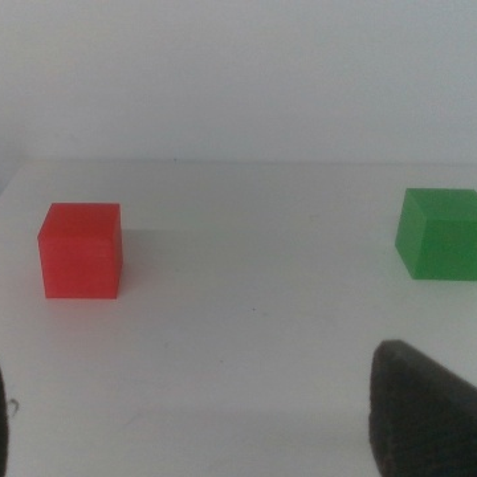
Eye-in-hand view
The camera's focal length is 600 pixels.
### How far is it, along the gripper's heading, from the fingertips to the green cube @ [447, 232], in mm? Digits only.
289

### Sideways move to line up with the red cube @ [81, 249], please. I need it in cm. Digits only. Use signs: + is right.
-6.6

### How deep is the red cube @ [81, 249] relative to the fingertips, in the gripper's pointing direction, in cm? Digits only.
27.2

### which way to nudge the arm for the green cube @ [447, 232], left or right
right

